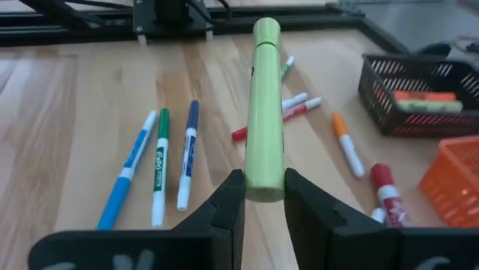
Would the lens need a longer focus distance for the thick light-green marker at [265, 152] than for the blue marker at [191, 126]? No.
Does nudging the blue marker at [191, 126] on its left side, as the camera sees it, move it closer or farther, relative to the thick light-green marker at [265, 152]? Closer.
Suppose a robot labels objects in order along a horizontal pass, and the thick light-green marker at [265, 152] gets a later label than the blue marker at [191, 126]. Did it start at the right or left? Left.
